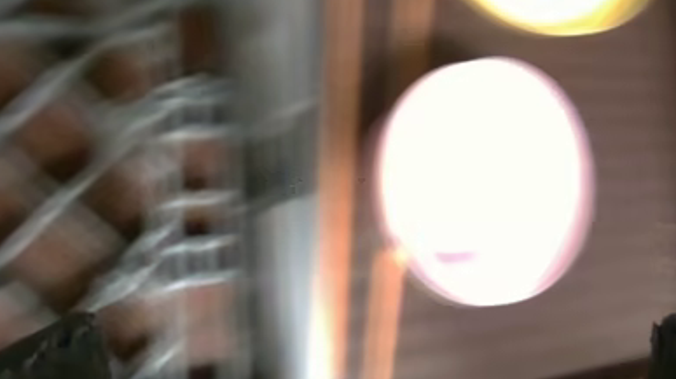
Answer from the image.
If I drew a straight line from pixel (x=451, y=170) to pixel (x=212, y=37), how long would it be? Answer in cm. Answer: 13.9 cm
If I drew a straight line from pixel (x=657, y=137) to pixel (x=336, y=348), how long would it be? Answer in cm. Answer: 27.3 cm
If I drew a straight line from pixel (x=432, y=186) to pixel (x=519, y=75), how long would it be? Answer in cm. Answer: 7.3 cm
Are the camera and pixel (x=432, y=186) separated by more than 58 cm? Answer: no
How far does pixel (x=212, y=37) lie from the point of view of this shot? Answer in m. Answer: 0.276 m
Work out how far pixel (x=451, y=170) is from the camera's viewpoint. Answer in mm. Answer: 297 mm
